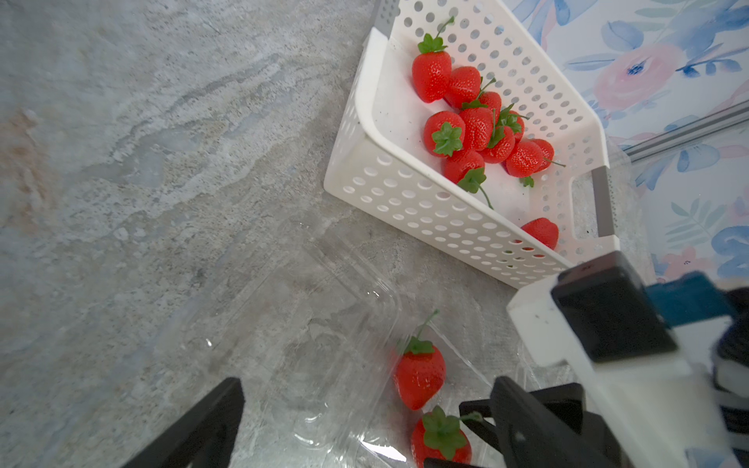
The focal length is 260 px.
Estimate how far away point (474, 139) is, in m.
0.28
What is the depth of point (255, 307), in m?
0.16
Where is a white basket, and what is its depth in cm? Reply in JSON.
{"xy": [383, 174], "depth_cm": 15.2}
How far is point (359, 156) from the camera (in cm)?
14.2
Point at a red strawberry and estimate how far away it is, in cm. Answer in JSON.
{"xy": [539, 228], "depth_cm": 29.7}
